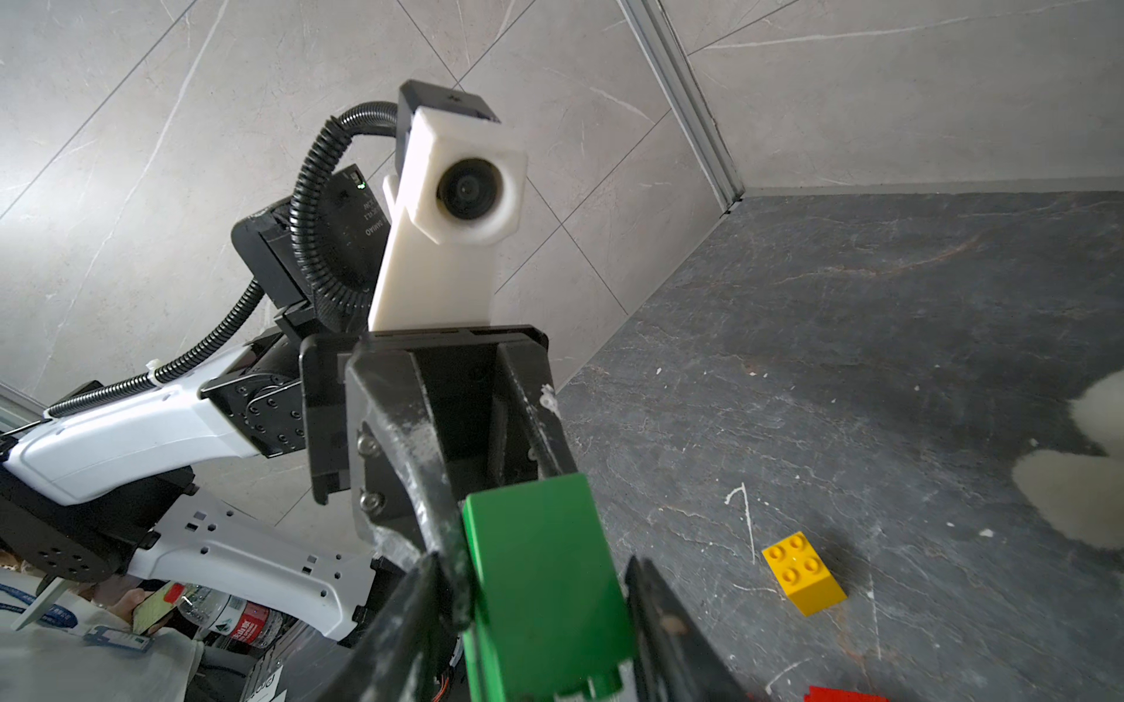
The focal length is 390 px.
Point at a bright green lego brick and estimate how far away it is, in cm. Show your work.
Pixel: (548, 639)
Edges: (477, 592), (618, 584)
Size in the image = √((618 − 477)² + (592 − 584)²) = 141 px
Physical size ≈ 3.1 cm
Depth = focal length × physical size / size in the image = 390 × 3.1 / 141 = 8.6 cm
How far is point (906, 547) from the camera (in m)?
0.27
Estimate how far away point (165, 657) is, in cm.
66.7
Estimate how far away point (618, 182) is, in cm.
69.5
